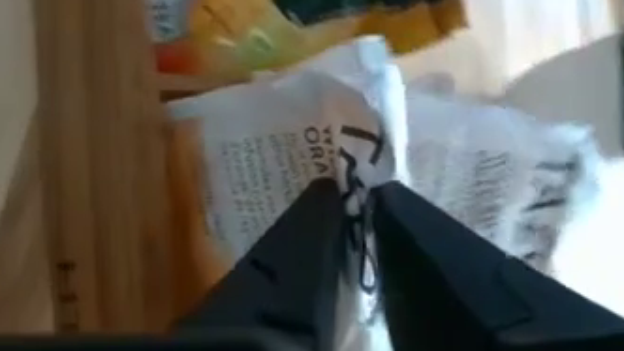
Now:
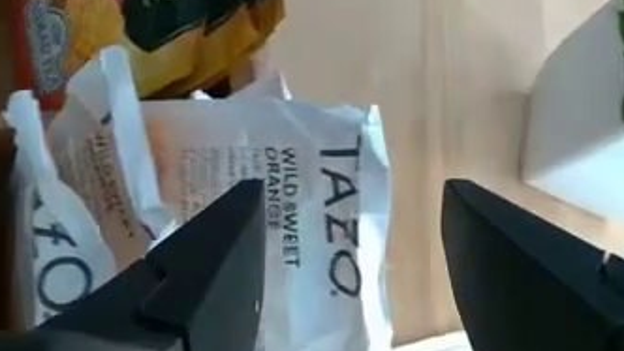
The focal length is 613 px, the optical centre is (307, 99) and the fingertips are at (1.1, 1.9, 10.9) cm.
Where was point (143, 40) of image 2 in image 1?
[295, 13]
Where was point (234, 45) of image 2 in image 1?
[404, 40]
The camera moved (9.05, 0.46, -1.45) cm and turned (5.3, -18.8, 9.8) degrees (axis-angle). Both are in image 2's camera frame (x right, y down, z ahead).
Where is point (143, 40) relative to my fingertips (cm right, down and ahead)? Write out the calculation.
Same point in image 1: (295, 13)
Lens distortion: small
Without the rotation = (295, 13) rotated by (-5.3, 18.8, -9.8) degrees = (490, 54)
Parallax in x = 490 - 143 = 347 px
Pixels from centre = 490 - 307 = 183 px
Depth = (focal length * move right - pixels from centre * move ahead) / parallax = (613 * 9.05 - 183 * (-1.45)) / 347 = (5547.65 - (-265.35)) / 347 = 5813 / 347 = 16.8 cm
Right of the camera = (x - centre x) * depth / focal length = (143 - 307) * 16.8 / 613 = -4.5 cm
Down from the camera = (y - centre y) * depth / focal length = (40 - 99) * 16.8 / 613 = -1.6 cm
Offset = (right, down, depth) - fingertips = (-4.5, -1.6, 16.8) - (1.1, 1.9, 10.9) = (-5.6, -3.5, 5.9) cm
Between the fingers? no
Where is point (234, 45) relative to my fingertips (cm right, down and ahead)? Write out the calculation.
Same point in image 1: (404, 40)
Lens distortion: small
Without the rotation = (404, 40) rotated by (-5.3, 18.8, -9.8) degrees = (619, 58)
Parallax in x = 619 - 234 = 385 px
Pixels from centre = 619 - 307 = 312 px
Depth = (focal length * move right - pixels from centre * move ahead) / parallax = (613 * 9.05 - 312 * (-1.45)) / 385 = (5547.65 - (-452.4)) / 385 = 6000.05 / 385 = 15.6 cm
Right of the camera = (x - centre x) * depth / focal length = (234 - 307) * 15.6 / 613 = -1.9 cm
Down from the camera = (y - centre y) * depth / focal length = (45 - 99) * 15.6 / 613 = -1.4 cm
Offset = (right, down, depth) - fingertips = (-1.9, -1.4, 15.6) - (1.1, 1.9, 10.9) = (-3.0, -3.3, 4.7) cm
Between the fingers? no
